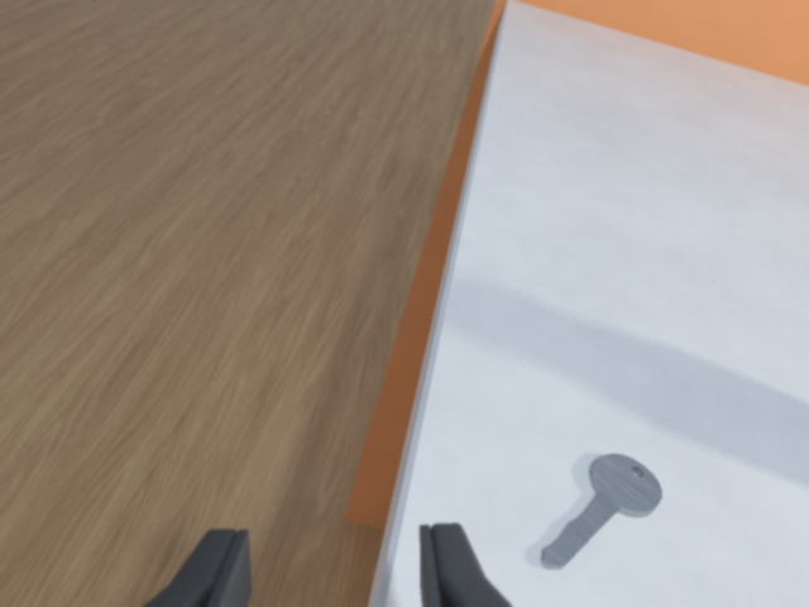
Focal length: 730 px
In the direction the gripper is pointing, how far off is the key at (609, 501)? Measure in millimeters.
82 millimeters.

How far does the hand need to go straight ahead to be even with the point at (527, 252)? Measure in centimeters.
20.2 centimeters.

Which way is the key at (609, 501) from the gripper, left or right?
Right.

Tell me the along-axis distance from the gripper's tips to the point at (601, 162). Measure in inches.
12.1 inches.

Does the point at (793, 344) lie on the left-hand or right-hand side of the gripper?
Right.

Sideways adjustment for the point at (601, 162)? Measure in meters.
0.136 meters to the right.

